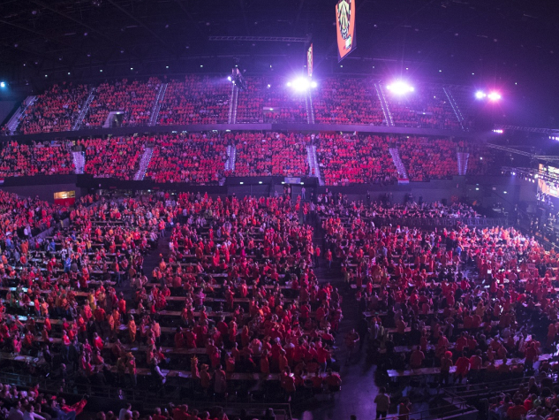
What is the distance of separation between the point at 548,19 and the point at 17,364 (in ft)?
83.7

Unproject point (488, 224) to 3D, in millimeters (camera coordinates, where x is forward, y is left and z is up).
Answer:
(27814, -11904, -819)

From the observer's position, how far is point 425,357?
40.9 feet

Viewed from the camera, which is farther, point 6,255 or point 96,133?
point 96,133

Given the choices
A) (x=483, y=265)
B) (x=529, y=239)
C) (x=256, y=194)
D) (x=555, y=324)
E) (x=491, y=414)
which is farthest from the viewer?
(x=256, y=194)

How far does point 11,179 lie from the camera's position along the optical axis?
111 feet

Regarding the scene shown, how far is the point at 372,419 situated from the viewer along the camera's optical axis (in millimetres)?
9987

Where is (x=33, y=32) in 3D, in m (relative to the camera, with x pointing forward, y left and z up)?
(27.76, 15.13, 10.89)

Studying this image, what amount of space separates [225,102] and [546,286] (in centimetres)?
3322

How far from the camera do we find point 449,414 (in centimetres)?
1013

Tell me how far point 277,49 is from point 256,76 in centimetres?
424

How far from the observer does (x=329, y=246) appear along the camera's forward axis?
2161 centimetres

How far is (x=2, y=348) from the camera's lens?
12634 mm

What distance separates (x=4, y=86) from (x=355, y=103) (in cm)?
3272

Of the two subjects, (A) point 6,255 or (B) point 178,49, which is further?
(B) point 178,49

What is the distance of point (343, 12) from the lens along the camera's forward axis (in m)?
15.6

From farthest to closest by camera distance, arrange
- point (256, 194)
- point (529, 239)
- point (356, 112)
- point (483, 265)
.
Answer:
point (356, 112) > point (256, 194) > point (529, 239) > point (483, 265)

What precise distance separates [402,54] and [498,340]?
30.1 metres

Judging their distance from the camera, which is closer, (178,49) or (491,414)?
(491,414)

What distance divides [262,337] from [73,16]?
22368 mm

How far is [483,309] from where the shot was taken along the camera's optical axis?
45.8 ft

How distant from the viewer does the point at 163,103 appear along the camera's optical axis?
4296cm

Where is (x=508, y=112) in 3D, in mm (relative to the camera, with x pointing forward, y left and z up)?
(35824, -16656, 7117)
